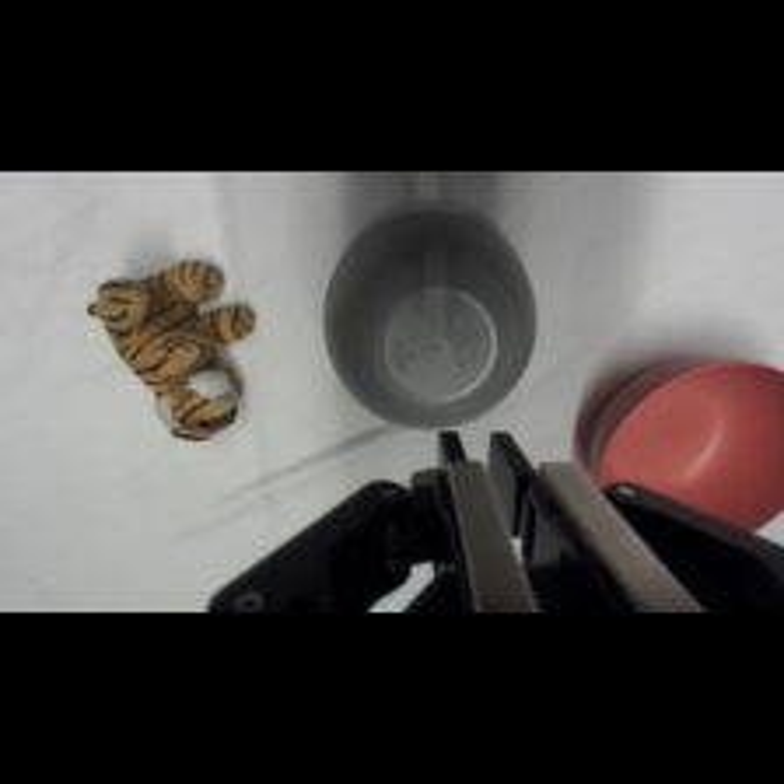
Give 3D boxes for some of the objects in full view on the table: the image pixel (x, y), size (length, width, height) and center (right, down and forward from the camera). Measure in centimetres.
gray bowl: [428, 313], [15.7, 15.6, 6.4], [3.0, -5.3, 32.7] cm
tiger plush toy: [155, 327], [12.6, 8.2, 7.4], [-14.9, -3.0, 32.4] cm

